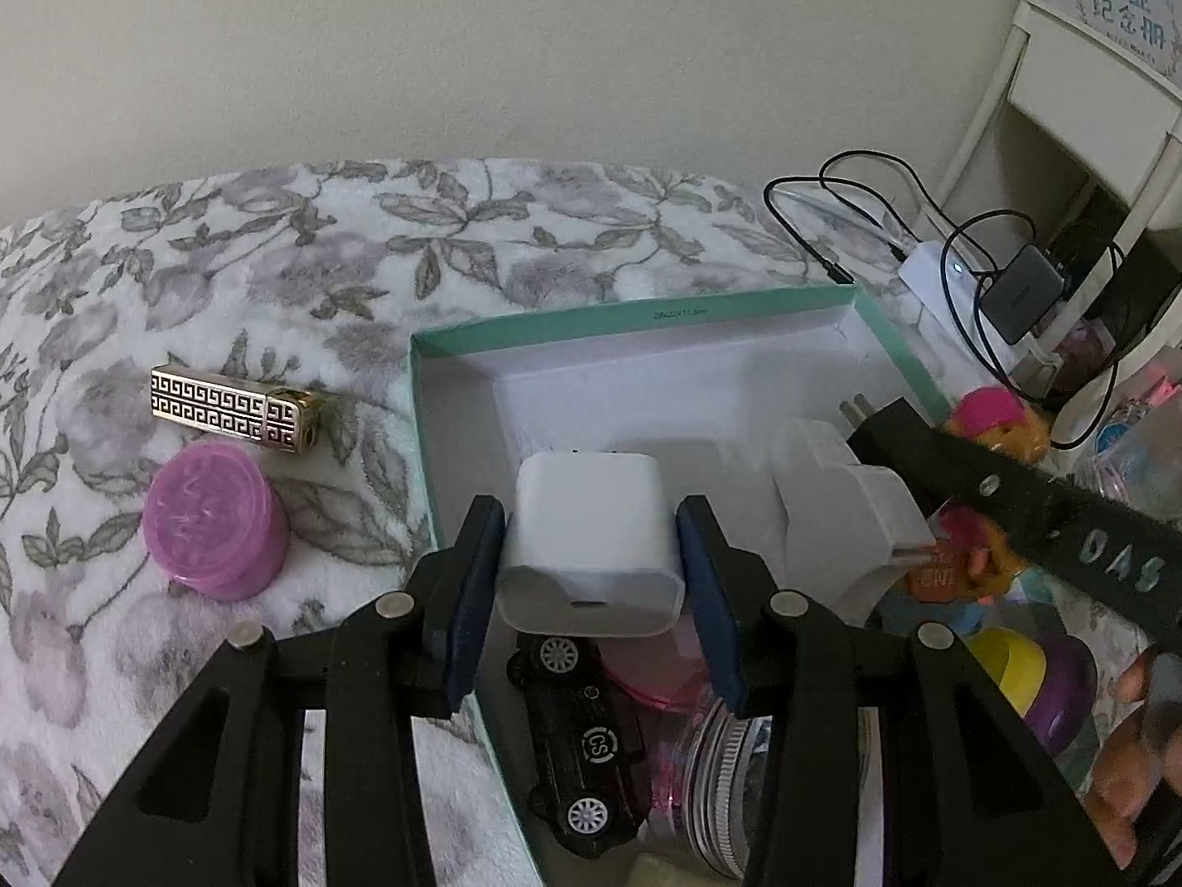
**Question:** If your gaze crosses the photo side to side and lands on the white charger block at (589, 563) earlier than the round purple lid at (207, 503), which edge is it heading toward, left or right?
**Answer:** Left

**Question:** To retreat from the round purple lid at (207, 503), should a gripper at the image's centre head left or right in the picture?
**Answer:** Right

